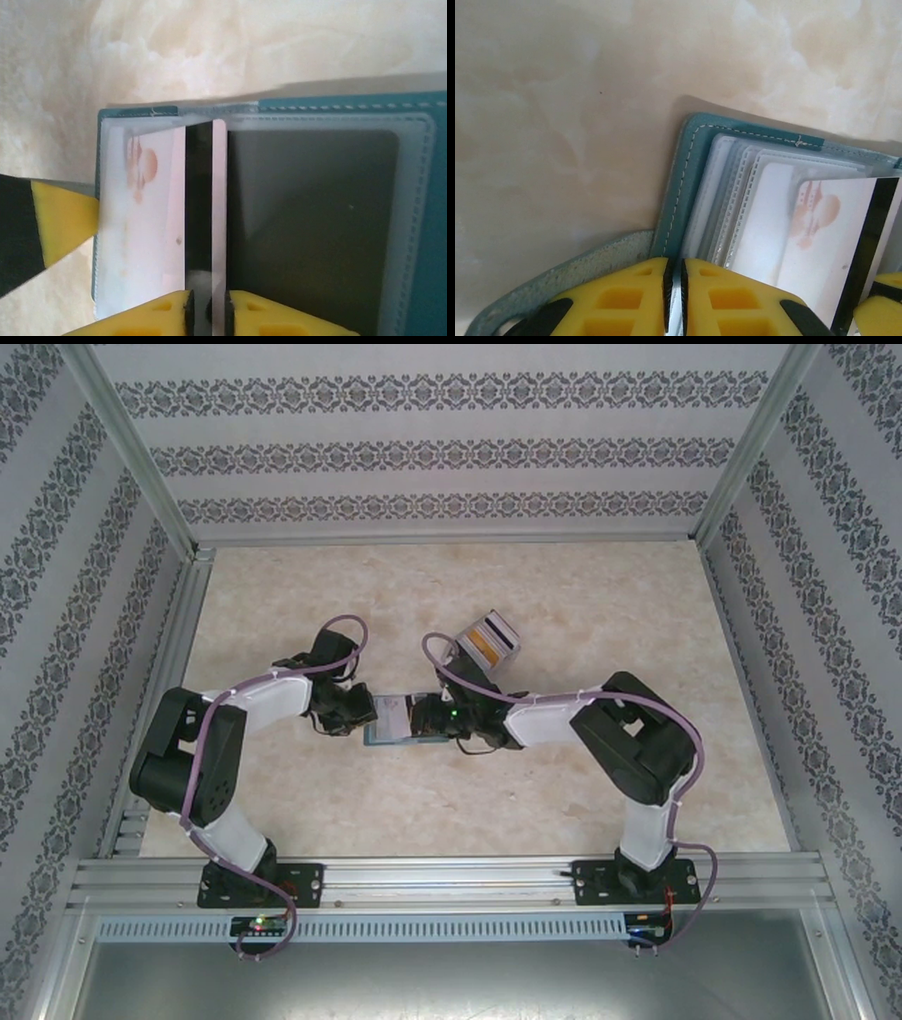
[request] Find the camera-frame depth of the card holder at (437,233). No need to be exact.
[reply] 3in
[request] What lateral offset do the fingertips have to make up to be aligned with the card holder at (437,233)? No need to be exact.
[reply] 2in right
